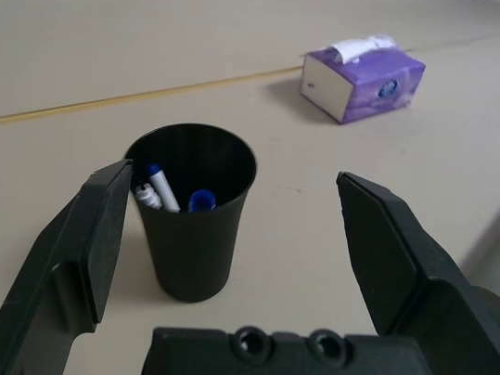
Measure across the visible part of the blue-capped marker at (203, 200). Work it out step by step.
Real size ≈ 1.7 cm
Endpoints: (189, 200), (214, 200)
Size in the image = 214 - 189 = 25 px
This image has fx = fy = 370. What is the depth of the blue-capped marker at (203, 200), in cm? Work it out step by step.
Depth = focal length × real size / size in the image = 370 × 1.7 / 25 = 25.2 cm
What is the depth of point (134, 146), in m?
0.229
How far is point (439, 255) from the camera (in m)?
0.081
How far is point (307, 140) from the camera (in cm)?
43.0
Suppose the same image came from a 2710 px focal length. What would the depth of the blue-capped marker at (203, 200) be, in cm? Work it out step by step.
Depth = focal length × real size / size in the image = 2710 × 1.7 / 25 = 184.3 cm
